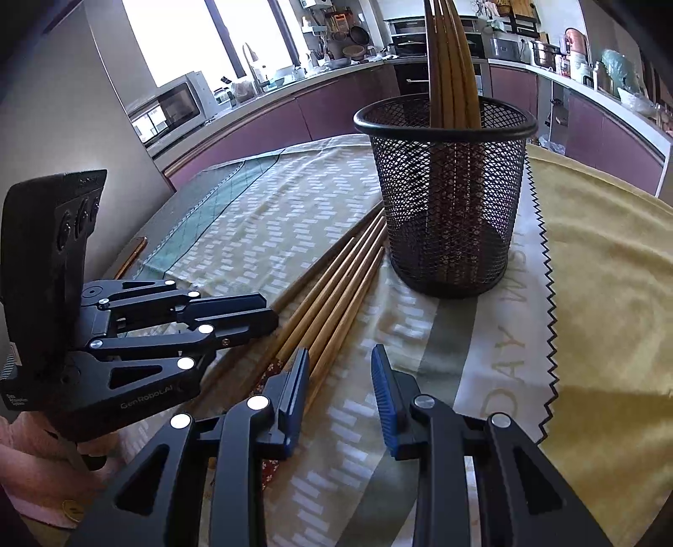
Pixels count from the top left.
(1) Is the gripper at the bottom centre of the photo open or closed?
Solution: Open
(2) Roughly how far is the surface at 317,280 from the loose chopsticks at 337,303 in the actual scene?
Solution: 3.0 cm
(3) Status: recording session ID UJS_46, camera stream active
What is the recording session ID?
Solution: The recording session ID is UJS_46.
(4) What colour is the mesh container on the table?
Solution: Black
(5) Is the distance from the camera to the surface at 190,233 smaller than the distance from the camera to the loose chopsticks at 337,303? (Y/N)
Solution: N
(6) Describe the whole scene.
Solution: A table covered with patterned cloth stands in a kitchen, with a mesh container holding some long wooden sticks and more of the sticks lying beside it. Two gripper devices are in view, one at the left and one at the bottom. Behind the table are a curved counter, purple cabinets, a microwave and a bright window.
